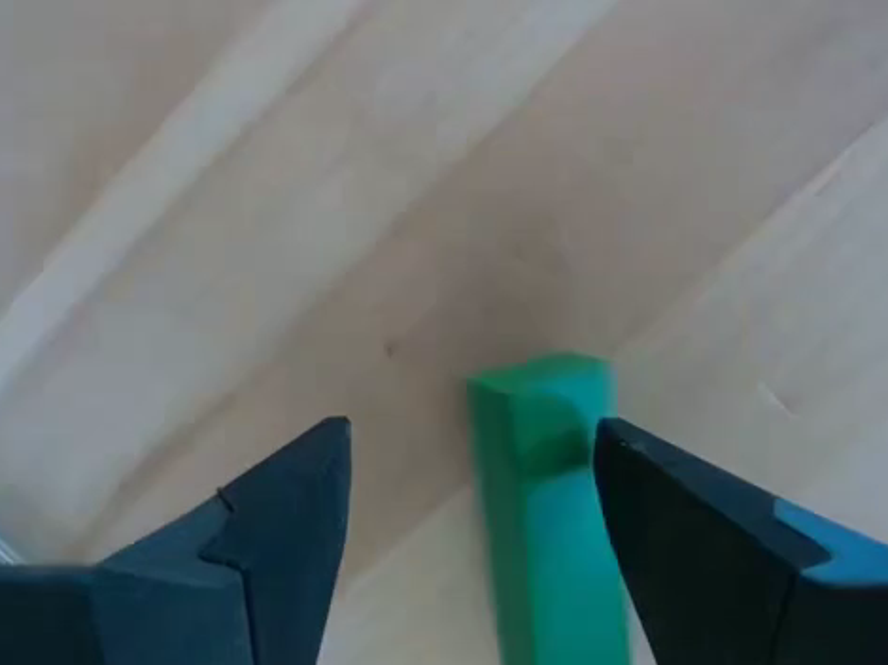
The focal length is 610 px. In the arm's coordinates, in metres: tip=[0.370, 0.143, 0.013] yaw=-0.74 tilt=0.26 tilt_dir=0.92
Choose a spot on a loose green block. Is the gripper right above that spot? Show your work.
Loose green block: at (548, 511)
Where the gripper would land: (458, 412)
Error right in the picture ≈ 0.016 m
Error up in the picture ≈ -0.013 m
Picture right, in the arm's axes = (cos(yaw), sin(yaw)) = (cos(-0.74), sin(-0.74)) = (0.738, -0.674)
Picture up, in the arm's axes = (-sin(yaw), cos(yaw)) = (0.674, 0.738)
Move = error right * picture right + error up * picture up = 0.016 * (0.738, -0.674) + (-0.013) * (0.674, 0.738) = (0.003, -0.020) m
Target = tip + move = (0.370, 0.143) + (0.003, -0.020) = (0.373, 0.123) m
Length of the move = sqrt(0.003^2 + (-0.020)^2) = 0.02022 m
Lined up (within 0.02 m)? 0.02022 >= 0.02, so no
